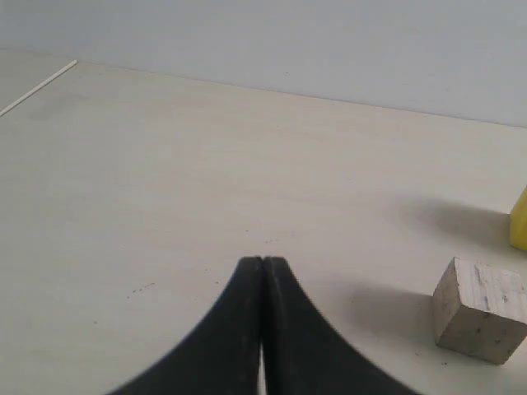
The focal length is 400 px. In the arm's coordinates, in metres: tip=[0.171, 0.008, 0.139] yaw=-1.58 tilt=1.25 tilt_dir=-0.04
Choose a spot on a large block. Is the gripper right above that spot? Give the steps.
Large block: pixel (480, 299)
Where the gripper would land: below the image
Error right in the image: about 0.166 m
Error up in the image: about 0.098 m
Image right, in the arm's axes = (cos(yaw), sin(yaw)) = (cos(-1.58), sin(-1.58)) = (-0.009, -1.000)
Image up, in the arm's axes = (-sin(yaw), cos(yaw)) = (1.000, -0.009)
Move = error right * image right + error up * image up = 0.166 * (-0.009, -1.000) + 0.098 * (1.000, -0.009) = (0.097, -0.167) m
New position = tip + move = (0.171, 0.008) + (0.097, -0.167) = (0.268, -0.159) m
Distance to move = sqrt(0.097^2 + (-0.167)^2) = 0.193 m
Lined up (within 0.02 m)? 0.193 >= 0.02, so no
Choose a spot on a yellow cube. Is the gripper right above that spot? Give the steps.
Yellow cube: pixel (519, 214)
Where the gripper would land: below the image
Error right in the image: about 0.284 m
Error up in the image: about 0.235 m
Image right, in the arm's axes = (cos(yaw), sin(yaw)) = (cos(-1.58), sin(-1.58)) = (-0.009, -1.000)
Image up, in the arm's axes = (-sin(yaw), cos(yaw)) = (1.000, -0.009)
Move = error right * image right + error up * image up = 0.284 * (-0.009, -1.000) + 0.235 * (1.000, -0.009) = (0.232, -0.286) m
New position = tip + move = (0.171, 0.008) + (0.232, -0.286) = (0.403, -0.278) m
Distance to move = sqrt(0.232^2 + (-0.286)^2) = 0.368 m
Lined up (within 0.02 m)? 0.368 >= 0.02, so no
